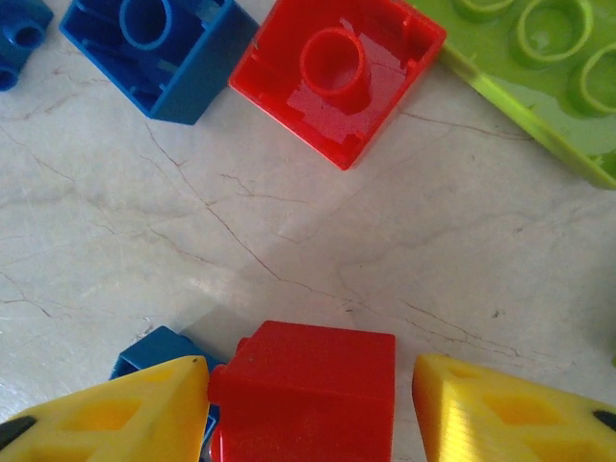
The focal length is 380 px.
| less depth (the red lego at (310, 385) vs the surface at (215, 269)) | the red lego at (310, 385) |
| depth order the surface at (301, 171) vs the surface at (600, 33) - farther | the surface at (301, 171) |
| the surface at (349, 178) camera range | 10.0 cm |
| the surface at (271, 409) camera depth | 8.0 cm |
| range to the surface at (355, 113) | 9.4 cm |
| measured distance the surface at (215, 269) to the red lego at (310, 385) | 5.0 cm |
